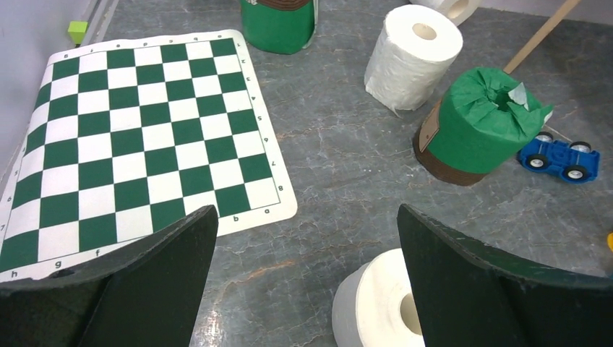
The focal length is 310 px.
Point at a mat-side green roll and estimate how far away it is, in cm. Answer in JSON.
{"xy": [280, 21], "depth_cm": 44.8}
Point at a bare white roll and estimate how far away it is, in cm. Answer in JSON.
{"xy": [420, 43], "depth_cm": 41.3}
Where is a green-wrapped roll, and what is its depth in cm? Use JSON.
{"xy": [486, 122], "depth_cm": 34.7}
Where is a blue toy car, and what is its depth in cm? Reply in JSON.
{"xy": [569, 160], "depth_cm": 45.0}
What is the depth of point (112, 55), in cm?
45.3
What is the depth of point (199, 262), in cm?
12.4
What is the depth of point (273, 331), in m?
0.323
